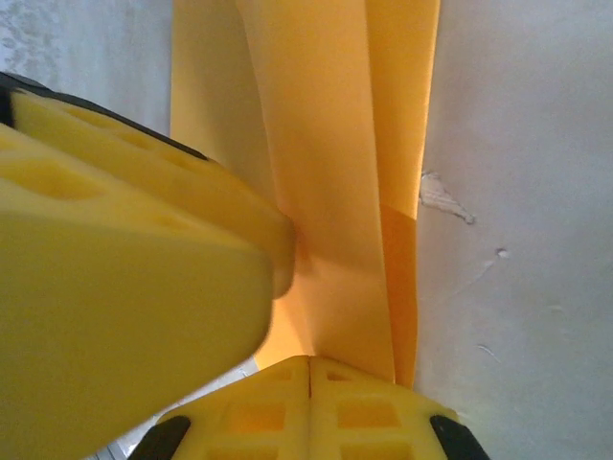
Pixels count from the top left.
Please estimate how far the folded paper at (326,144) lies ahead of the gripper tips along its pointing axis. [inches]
0.3 in
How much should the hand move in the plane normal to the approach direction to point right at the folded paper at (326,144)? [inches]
0.1 in right, then 2.2 in up
